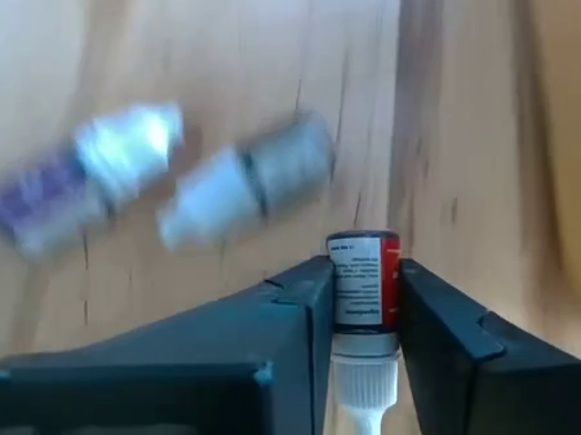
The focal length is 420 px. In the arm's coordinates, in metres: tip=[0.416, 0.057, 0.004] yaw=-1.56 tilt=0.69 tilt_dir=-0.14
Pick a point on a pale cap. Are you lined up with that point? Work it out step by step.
Pale cap: at (362, 384)
Where the gripper would land if lowered straight down: (369, 273)
Gap right in the picture ~ -0.004 m
Gap up in the picture ~ -0.026 m
Picture right, in the arm's axes = (cos(yaw), sin(yaw)) = (cos(-1.56), sin(-1.56)) = (0.011, -1.000)
Picture up, in the arm's axes = (-sin(yaw), cos(yaw)) = (1.000, 0.011)
Move = gap right * picture right + gap up * picture up = -0.004 * (0.011, -1.000) + (-0.026) * (1.000, 0.011) = (-0.026, 0.004) m
Target = tip + move = (0.416, 0.057) + (-0.026, 0.004) = (0.390, 0.061) m
Length of the move = sqrt((-0.026)**2 + 0.004**2) = 0.026 m
Lined up (within 0.02 m)? 0.026 >= 0.02, so no
